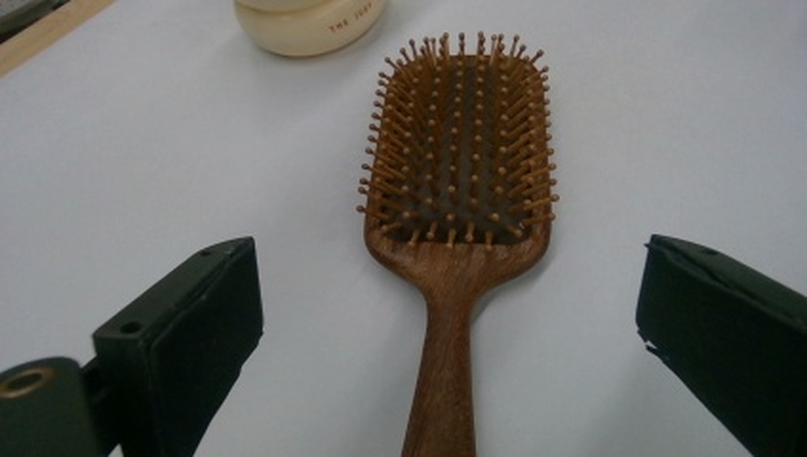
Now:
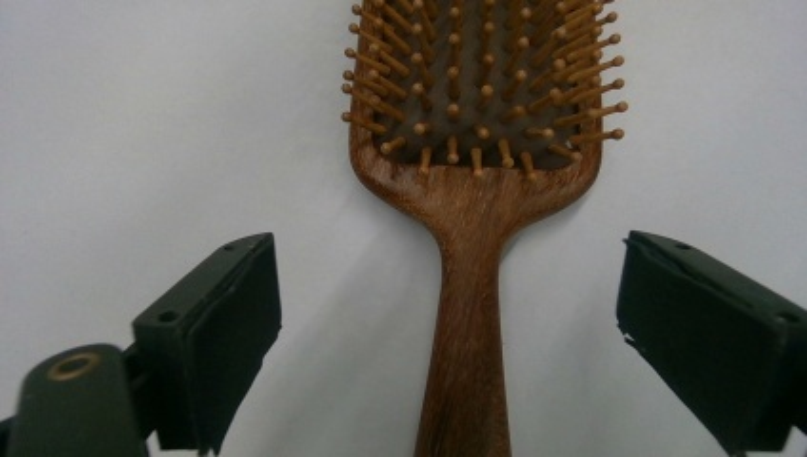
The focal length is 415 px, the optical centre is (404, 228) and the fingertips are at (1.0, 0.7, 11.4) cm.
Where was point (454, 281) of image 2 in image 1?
[434, 326]
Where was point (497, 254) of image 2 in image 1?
[469, 307]
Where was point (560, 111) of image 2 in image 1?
[513, 201]
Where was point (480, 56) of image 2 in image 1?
[449, 166]
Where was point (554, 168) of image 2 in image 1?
[511, 243]
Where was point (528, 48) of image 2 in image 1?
[483, 160]
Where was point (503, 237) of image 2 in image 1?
[472, 294]
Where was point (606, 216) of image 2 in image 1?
[562, 281]
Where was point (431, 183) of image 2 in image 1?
[420, 255]
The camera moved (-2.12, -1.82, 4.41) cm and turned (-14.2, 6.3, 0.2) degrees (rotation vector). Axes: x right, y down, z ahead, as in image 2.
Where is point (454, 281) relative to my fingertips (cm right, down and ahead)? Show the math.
Same point in image 1: (434, 326)
Lens distortion: small
With the camera's turn undone = (434, 326) rotated by (14.2, -6.3, -0.2) degrees = (388, 221)
Disparity in x = 388 - 454 = -66 px
Pixels from centre = 388 - 404 = -16 px
Depth = (focal length * move right - pixels from centre * move ahead) / disparity = (415 * (-2.12) - (-16) * 4.41) / (-66) = (-879.8 - (-70.56)) / (-66) = -809.24 / (-66) = 12.3 cm
Right of the camera = (x - centre x) * depth / focal length = (454 - 404) * 12.3 / 415 = 1.5 cm
Down from the camera = (y - centre y) * depth / focal length = (281 - 228) * 12.3 / 415 = 1.6 cm
Offset = (right, down, depth) - fingertips = (1.5, 1.6, 12.3) - (1.0, 0.7, 11.4) = (0.5, 0.9, 0.9) cm
Is that point where the fingertips would close? maybe
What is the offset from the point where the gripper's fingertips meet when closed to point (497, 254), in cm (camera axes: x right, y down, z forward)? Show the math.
Same point in image 1: (469, 307)
Lens distortion: small
With the camera's turn undone = (469, 307) rotated by (14.2, -6.3, -0.2) degrees = (422, 203)
Disparity in x = 422 - 497 = -75 px
Pixels from centre = 422 - 404 = 18 px
Depth = (focal length * move right - pixels from centre * move ahead) / disparity = (415 * (-2.12) - 18 * 4.41) / (-75) = (-879.8 - 79.38) / (-75) = -959.18 / (-75) = 12.8 cm
Right of the camera = (x - centre x) * depth / focal length = (497 - 404) * 12.8 / 415 = 2.9 cm
Down from the camera = (y - centre y) * depth / focal length = (254 - 228) * 12.8 / 415 = 0.8 cm
Offset = (right, down, depth) - fingertips = (2.9, 0.8, 12.8) - (1.0, 0.7, 11.4) = (1.9, 0.1, 1.4) cm
Is that point where the fingertips would close? maybe
